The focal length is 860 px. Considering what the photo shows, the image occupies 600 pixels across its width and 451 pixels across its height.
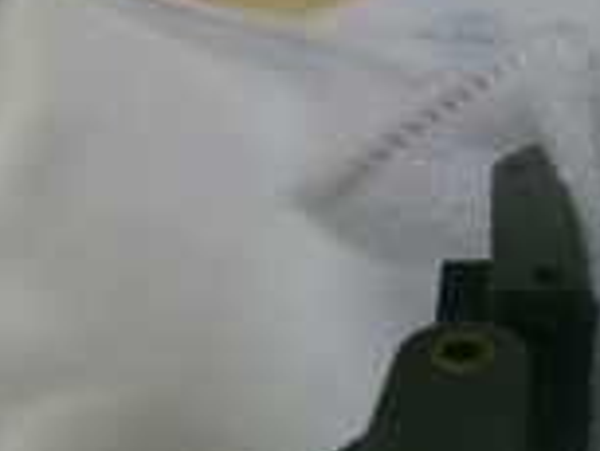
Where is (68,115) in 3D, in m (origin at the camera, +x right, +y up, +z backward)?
(-0.077, 0.039, -0.322)

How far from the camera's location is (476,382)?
2.60 inches

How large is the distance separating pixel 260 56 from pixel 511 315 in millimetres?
247

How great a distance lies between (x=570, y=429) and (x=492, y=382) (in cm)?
1.6

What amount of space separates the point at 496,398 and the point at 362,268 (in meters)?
0.167

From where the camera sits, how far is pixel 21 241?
0.954 feet

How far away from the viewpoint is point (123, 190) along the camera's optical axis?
0.942 ft

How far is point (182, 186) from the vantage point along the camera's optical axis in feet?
0.913

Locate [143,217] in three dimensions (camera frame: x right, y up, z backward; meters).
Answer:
(-0.045, 0.003, -0.275)

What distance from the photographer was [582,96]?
12.5 cm

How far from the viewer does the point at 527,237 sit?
84 millimetres

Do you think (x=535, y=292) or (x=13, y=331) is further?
(x=13, y=331)

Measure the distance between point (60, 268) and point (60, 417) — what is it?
51mm

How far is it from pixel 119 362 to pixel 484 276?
170 mm

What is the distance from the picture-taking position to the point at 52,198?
0.299 metres

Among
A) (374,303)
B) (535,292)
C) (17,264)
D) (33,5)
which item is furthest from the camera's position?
(33,5)

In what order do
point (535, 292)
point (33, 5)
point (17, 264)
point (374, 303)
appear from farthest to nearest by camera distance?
point (33, 5) → point (17, 264) → point (374, 303) → point (535, 292)

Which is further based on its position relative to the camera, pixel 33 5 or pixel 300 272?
pixel 33 5

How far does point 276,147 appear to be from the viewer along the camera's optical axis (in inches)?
10.98

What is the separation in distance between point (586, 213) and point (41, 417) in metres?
0.185

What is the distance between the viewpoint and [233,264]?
0.250 m

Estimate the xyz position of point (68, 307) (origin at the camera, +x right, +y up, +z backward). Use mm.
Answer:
(-62, -22, -263)

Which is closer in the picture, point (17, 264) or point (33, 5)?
point (17, 264)
